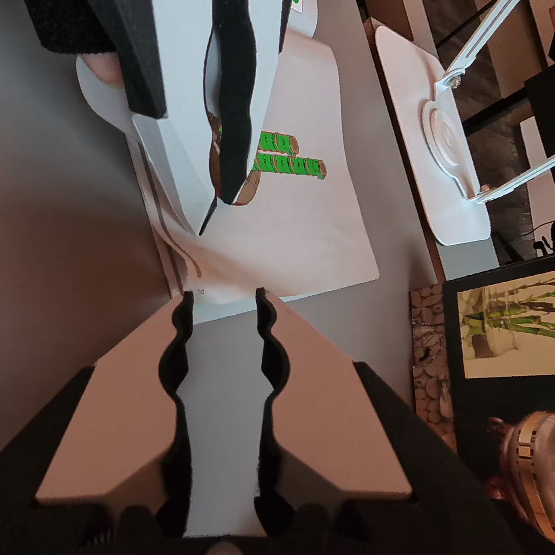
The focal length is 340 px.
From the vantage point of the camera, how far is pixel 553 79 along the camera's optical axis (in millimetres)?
1358

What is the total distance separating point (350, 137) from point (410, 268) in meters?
0.12

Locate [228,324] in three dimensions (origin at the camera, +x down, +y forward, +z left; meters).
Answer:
(0.025, 0.171, 0.026)

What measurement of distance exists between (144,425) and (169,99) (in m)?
0.10

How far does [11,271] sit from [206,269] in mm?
83

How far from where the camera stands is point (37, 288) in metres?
0.12

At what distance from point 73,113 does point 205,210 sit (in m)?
0.07

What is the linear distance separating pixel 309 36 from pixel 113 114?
8.31 inches

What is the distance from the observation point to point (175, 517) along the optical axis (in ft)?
0.40

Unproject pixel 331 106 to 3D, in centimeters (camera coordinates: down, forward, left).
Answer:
(-12.7, 29.3, -3.6)

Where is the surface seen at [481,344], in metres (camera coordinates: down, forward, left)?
(0.048, 0.250, -0.134)

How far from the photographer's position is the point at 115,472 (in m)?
0.06

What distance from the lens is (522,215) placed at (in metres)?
3.59

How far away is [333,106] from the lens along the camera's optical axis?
0.30m

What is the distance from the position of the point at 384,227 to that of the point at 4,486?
293mm

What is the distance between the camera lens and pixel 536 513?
19.8cm

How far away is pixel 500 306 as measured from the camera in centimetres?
25.2

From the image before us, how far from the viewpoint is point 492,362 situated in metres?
0.24
